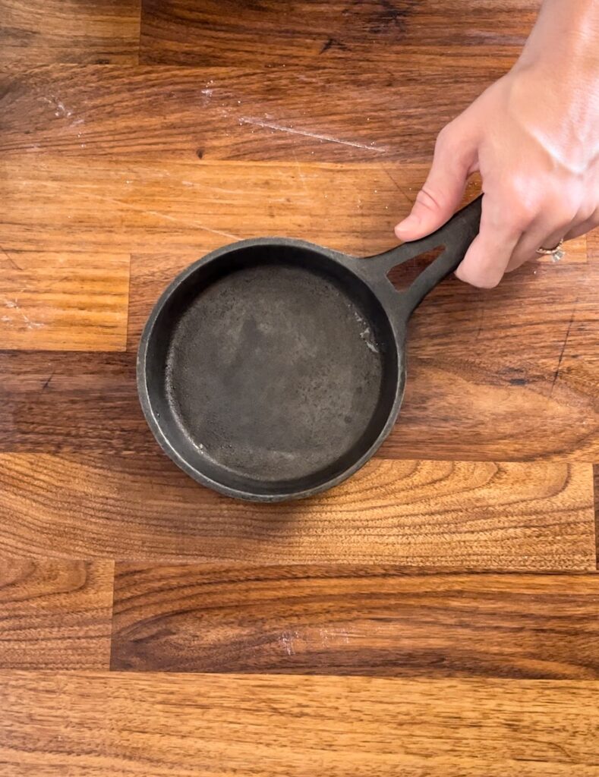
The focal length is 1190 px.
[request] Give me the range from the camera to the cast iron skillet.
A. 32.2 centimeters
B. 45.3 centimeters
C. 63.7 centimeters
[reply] C. 63.7 centimeters
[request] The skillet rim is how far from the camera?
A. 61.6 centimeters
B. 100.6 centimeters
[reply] A. 61.6 centimeters
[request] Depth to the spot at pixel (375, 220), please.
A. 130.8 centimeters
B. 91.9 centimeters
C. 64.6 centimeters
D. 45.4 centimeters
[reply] C. 64.6 centimeters
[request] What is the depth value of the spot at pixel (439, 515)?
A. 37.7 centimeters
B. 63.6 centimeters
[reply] B. 63.6 centimeters
